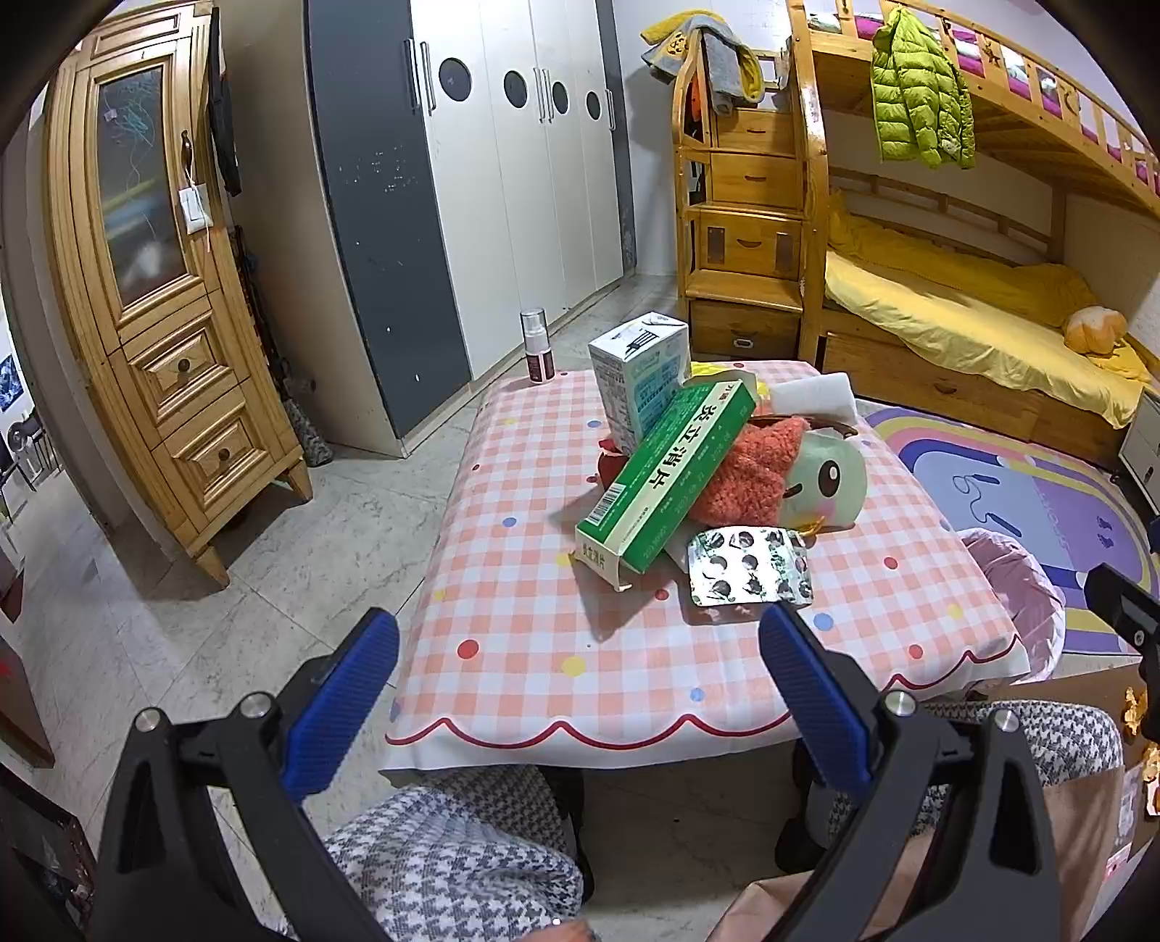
If I tell a helper to swap the small spray bottle at x=536, y=348 with the white foam block at x=811, y=395, in which direction would they carry the small spray bottle at x=536, y=348 across the image, left or right? Right.
Poking the white foam block at x=811, y=395 so it moves away from the image's vertical centre line: right or left side? Left.
A mislabeled point sits on the small spray bottle at x=536, y=348 although it was supposed to mark the silver blister pack. Is the mistake an offset to the left or right? Left.
